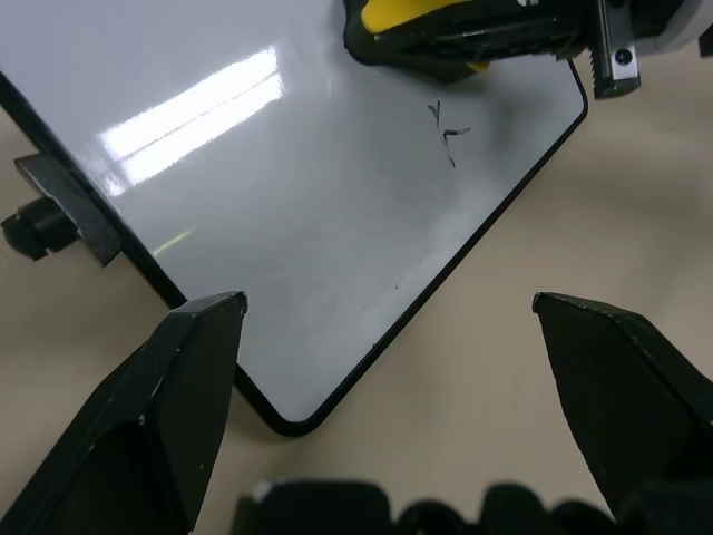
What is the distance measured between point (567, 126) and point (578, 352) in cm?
22.3

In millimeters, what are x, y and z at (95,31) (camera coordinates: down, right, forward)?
(-71, -77, 128)

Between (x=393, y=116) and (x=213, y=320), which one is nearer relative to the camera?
(x=213, y=320)

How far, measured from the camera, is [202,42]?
0.145 m

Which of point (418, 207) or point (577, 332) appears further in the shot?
point (418, 207)

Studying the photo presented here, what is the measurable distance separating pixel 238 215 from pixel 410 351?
8.6 cm

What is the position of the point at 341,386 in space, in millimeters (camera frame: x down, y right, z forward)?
(43, -5, 161)

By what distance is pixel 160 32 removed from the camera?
138mm

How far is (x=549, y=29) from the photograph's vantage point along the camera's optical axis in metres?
0.157

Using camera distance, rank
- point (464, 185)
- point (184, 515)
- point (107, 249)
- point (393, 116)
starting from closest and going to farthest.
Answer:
point (184, 515)
point (107, 249)
point (393, 116)
point (464, 185)

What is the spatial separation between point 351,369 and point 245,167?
0.082 meters

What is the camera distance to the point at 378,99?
0.184 meters

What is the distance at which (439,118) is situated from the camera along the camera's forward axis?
203mm

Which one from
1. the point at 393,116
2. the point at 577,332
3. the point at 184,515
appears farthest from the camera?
the point at 393,116

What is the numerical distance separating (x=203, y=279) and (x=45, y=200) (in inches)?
1.84

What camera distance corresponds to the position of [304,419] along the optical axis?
0.152 m

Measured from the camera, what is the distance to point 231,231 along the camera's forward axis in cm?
14.5

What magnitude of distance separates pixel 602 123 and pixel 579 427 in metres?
0.261

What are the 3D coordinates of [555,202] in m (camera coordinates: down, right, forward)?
(-0.037, 0.109, 0.237)

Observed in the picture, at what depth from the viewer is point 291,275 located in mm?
155

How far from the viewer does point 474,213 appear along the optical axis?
210 mm

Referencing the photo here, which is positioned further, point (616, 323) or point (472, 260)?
point (472, 260)

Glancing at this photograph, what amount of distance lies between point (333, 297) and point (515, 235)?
109mm
